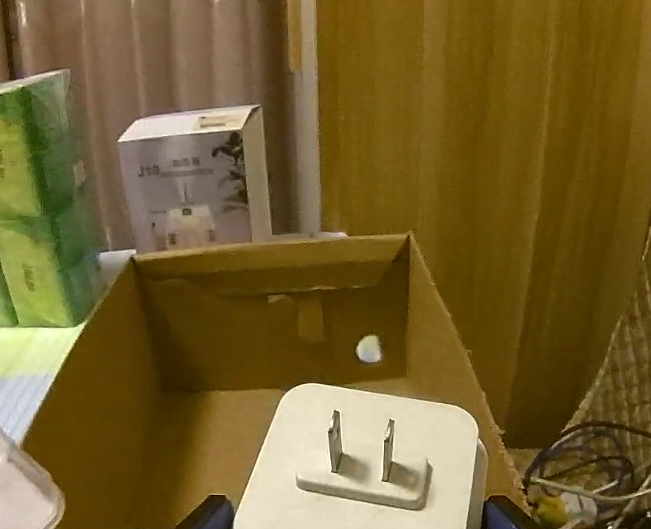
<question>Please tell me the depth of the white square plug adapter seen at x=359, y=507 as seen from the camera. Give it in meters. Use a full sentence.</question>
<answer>The range from the camera to the white square plug adapter seen at x=359, y=507 is 0.12 meters.</answer>
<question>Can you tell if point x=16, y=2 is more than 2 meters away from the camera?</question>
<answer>No</answer>
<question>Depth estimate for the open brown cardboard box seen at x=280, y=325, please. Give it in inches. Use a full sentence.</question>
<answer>Measured from the camera, the open brown cardboard box seen at x=280, y=325 is 18 inches away.</answer>
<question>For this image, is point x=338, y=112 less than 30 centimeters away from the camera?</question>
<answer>No</answer>
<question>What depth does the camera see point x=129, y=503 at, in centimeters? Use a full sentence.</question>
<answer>The depth of point x=129, y=503 is 35 centimeters.</answer>
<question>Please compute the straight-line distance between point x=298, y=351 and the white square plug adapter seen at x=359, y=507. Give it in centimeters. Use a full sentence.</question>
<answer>The vector from point x=298, y=351 to the white square plug adapter seen at x=359, y=507 has a length of 35 centimeters.</answer>
